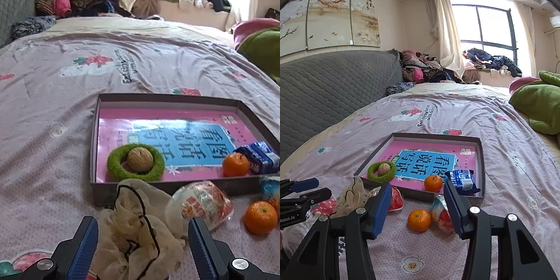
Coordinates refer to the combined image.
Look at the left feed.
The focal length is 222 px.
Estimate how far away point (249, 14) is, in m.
2.098
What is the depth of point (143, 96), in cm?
40.8
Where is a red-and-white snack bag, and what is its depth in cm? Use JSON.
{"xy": [201, 205], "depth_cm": 20.2}
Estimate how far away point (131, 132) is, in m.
0.357
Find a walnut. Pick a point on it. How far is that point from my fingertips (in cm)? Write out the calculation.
Where the fingertips would meet: pixel (144, 222), depth: about 13.1 cm
Walnut: pixel (136, 161), depth: about 27.6 cm
Ahead = object depth - fingertip depth = 27.6 - 13.1 = 14.5 cm
Right of the fingertips: about -1.1 cm
Down from the fingertips: about -3.8 cm
Distance = sqrt(ahead^2 + right^2 + down^2) = sqrt(14.5^2 + (-1.1)^2 + (-3.8)^2) = 15.0 cm
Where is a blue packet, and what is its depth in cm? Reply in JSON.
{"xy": [261, 157], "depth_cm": 29.7}
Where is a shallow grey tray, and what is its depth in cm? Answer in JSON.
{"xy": [170, 98], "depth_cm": 41.8}
